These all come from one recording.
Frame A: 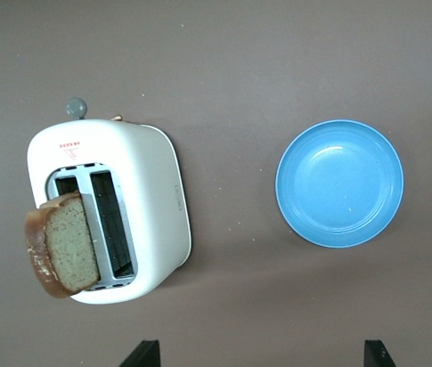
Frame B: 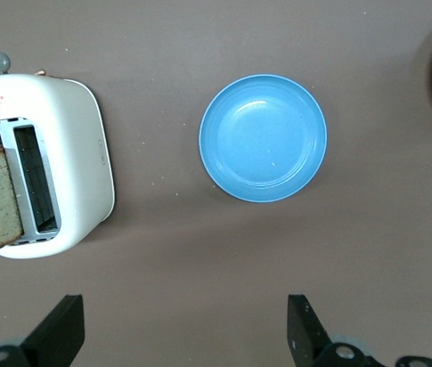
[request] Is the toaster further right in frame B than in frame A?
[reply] no
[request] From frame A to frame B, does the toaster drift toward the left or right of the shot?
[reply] left
